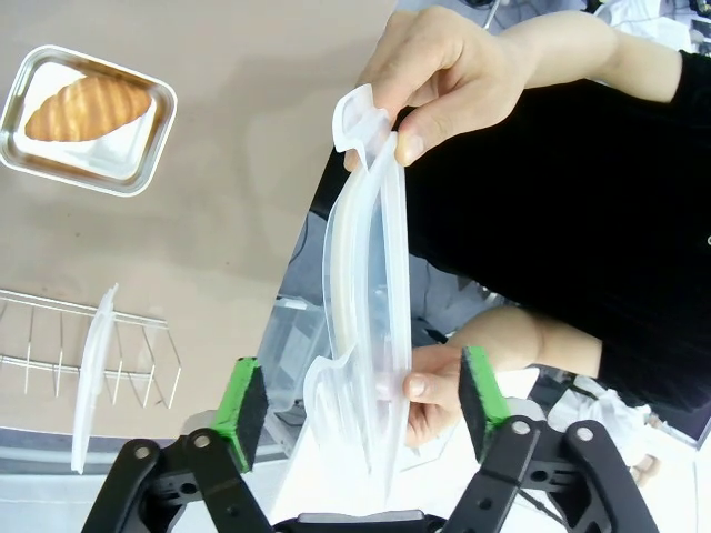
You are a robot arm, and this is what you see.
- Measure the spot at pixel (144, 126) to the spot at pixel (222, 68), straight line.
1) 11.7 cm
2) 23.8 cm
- 1
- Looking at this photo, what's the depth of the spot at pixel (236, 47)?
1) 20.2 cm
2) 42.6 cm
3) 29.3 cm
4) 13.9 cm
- 2
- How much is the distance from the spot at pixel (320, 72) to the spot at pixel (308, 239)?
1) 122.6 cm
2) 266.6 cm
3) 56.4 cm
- 1
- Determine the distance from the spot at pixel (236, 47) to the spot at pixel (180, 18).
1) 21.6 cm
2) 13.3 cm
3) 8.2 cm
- 3
